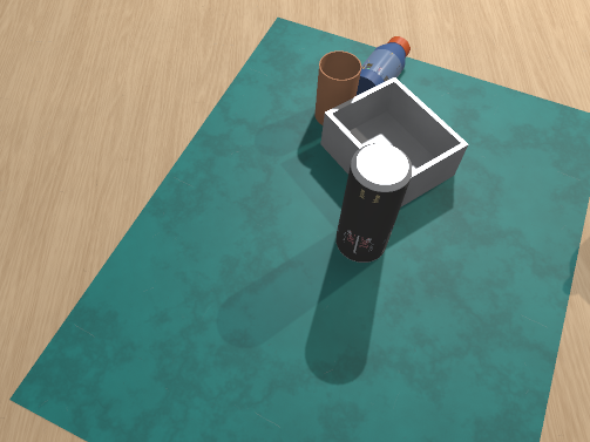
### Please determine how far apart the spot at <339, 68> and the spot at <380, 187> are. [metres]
0.24 m

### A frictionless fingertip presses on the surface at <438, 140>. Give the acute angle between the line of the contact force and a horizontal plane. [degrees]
0°

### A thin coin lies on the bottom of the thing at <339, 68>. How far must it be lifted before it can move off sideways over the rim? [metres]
0.08 m

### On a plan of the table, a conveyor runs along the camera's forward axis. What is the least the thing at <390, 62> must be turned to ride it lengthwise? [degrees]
28°

